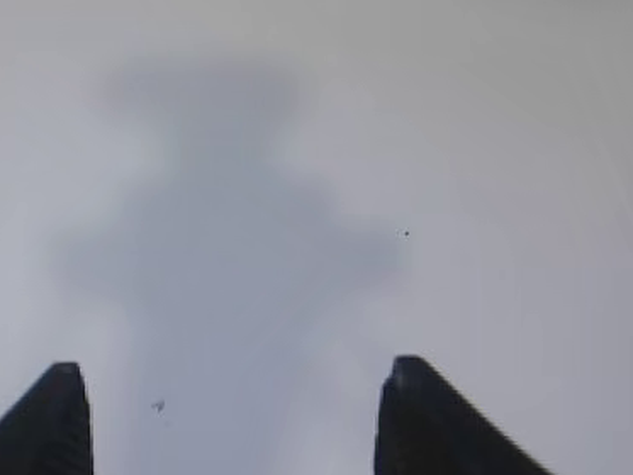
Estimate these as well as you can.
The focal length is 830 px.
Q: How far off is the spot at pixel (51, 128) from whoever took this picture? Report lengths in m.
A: Approx. 0.456 meters
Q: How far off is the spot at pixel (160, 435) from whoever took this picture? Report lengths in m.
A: Approx. 0.415 meters
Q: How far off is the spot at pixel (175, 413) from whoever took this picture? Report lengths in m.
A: Approx. 0.419 meters
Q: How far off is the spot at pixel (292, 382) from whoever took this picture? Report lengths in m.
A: Approx. 0.426 meters
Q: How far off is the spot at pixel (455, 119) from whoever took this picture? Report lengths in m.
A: Approx. 0.470 meters
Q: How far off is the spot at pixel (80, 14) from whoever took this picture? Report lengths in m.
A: Approx. 0.477 meters
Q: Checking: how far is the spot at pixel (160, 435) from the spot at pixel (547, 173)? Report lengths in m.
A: Approx. 0.247 meters
